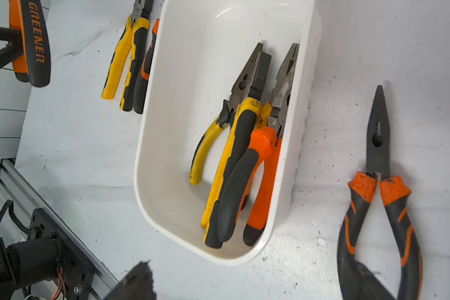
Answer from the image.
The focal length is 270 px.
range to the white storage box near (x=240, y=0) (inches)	11.6
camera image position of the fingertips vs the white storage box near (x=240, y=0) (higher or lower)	lower
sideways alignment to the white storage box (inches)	left 0.5
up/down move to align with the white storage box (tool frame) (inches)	up 2.7
